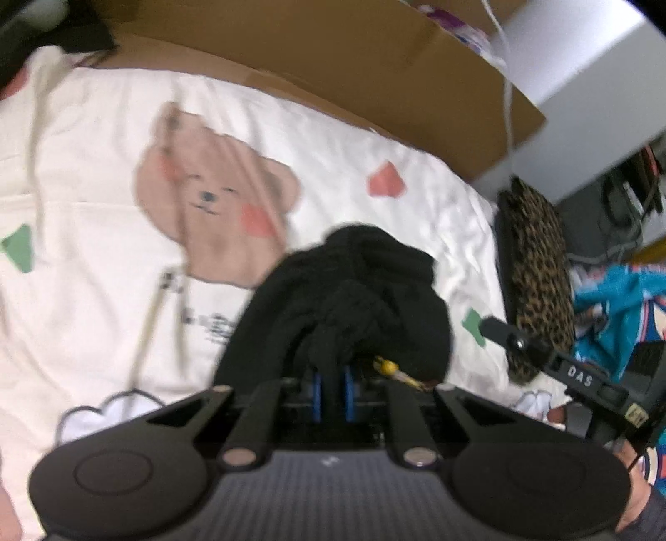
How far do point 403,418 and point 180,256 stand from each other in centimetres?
22.9

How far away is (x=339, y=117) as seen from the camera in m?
0.446

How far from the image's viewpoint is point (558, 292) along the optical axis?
410 mm

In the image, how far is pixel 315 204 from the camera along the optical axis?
0.327 metres

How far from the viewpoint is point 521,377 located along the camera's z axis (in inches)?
14.78

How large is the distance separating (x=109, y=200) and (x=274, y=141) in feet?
0.678

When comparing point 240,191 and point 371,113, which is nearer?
point 240,191

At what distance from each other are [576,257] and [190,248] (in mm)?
970

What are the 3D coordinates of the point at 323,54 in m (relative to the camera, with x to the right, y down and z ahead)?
(-0.005, -0.397, 0.395)

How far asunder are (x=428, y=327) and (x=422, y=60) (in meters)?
0.439

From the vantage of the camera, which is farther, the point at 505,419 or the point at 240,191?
the point at 240,191

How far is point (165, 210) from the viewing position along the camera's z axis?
0.811 ft

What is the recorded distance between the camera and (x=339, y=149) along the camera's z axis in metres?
0.380

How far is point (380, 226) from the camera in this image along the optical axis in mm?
361

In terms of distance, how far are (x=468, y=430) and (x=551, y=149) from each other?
2.182 feet

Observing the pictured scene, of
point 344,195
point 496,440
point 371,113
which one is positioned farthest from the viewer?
point 371,113

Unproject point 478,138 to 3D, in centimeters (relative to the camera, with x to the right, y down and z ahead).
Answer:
(29.5, -30.5, 48.9)

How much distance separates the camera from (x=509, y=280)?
419 millimetres

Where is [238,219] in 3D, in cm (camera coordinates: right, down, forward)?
(-8.4, -7.3, 28.0)

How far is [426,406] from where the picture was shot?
85mm

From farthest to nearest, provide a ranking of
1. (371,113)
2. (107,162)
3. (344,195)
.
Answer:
(371,113), (344,195), (107,162)

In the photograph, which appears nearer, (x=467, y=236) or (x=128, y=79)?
(x=128, y=79)

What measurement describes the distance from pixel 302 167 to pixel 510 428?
34.0 cm
